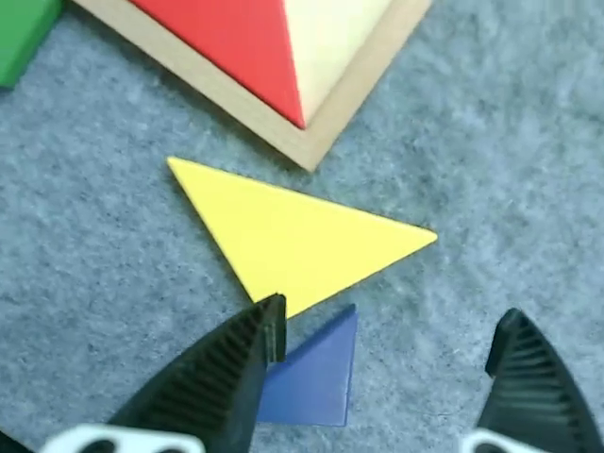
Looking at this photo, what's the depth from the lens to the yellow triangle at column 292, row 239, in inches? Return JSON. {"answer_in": 5.7}
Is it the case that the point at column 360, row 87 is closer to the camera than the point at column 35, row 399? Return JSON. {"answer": true}
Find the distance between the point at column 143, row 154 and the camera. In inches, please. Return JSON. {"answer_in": 5.8}
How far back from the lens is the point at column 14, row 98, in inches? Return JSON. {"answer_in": 5.6}
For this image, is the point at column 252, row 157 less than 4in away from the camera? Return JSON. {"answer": false}
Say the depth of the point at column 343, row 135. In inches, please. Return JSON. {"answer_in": 5.8}
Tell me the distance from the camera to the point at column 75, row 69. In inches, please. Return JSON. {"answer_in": 5.6}
